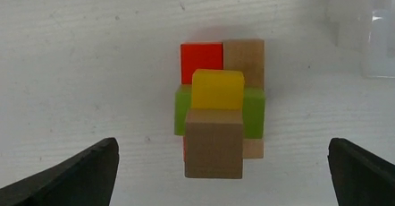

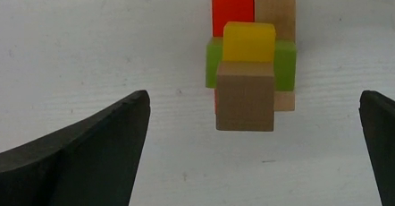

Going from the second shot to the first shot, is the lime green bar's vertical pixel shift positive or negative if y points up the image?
Negative

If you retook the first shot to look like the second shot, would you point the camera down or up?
Down

